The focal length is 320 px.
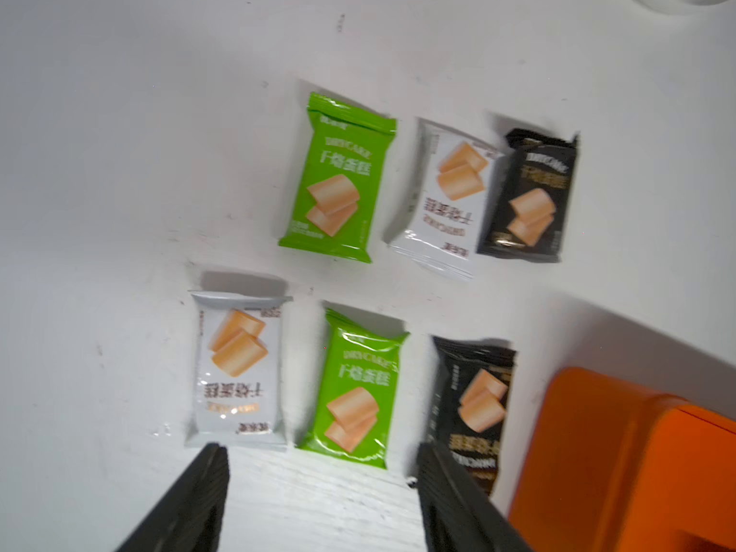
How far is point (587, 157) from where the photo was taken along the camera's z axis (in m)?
0.24

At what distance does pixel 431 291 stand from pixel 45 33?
0.26m

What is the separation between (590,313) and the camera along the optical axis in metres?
0.24

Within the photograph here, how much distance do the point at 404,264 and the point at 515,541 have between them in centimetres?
15.0

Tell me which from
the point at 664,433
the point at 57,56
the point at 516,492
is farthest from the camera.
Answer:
the point at 664,433

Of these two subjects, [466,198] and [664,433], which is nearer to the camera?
[466,198]

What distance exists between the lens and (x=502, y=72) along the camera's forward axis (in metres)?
0.23

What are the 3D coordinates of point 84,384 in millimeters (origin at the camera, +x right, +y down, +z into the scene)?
(-155, 56, 158)

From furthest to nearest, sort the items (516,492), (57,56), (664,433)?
1. (664,433)
2. (516,492)
3. (57,56)

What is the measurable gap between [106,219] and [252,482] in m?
0.16

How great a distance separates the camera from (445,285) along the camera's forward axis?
21.2cm

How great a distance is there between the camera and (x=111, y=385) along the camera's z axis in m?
0.16

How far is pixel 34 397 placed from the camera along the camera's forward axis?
0.498 ft

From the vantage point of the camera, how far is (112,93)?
164 mm

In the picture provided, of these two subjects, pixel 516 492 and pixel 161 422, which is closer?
pixel 161 422

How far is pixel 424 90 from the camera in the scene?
0.21 meters

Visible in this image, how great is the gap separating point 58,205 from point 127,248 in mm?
43

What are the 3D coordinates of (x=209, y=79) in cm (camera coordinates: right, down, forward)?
(-9.4, -10.8, 17.8)

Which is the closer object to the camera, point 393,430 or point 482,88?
point 393,430

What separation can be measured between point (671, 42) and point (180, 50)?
1.100 feet

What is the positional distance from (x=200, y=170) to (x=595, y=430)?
25.6 cm

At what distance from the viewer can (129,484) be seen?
163 millimetres

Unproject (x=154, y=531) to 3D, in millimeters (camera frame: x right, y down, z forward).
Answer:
(-42, 47, 58)
